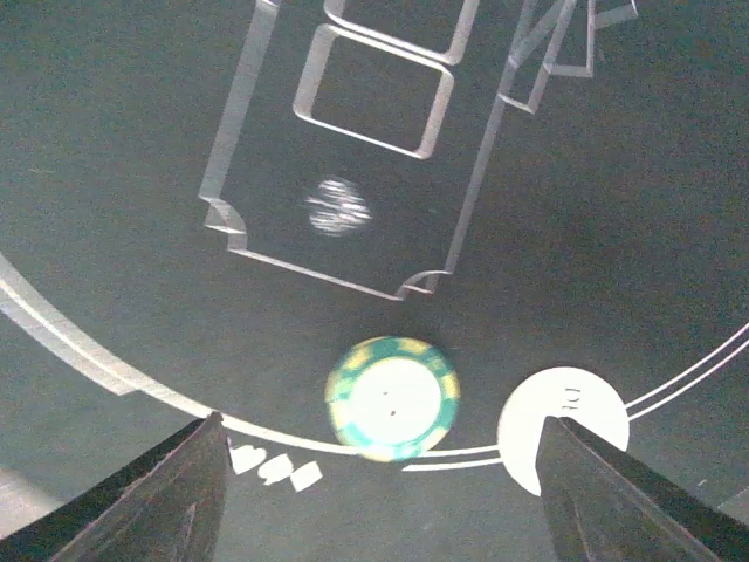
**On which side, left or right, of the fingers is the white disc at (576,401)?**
Right.

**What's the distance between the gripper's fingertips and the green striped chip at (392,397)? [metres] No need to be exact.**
The gap is 0.05 metres.

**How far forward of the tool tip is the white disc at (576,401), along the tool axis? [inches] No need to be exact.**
2 inches along the approach axis.

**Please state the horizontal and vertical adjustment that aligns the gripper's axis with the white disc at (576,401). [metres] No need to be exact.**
Move 0.07 metres right and 0.04 metres down.

